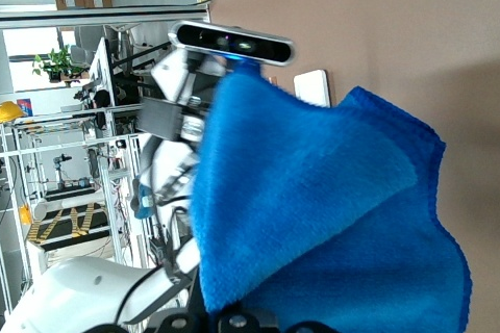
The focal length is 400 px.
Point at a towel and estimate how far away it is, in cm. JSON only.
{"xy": [318, 227], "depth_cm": 14.7}
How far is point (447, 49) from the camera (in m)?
0.55
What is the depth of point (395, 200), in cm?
16.6
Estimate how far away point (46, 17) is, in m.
1.10
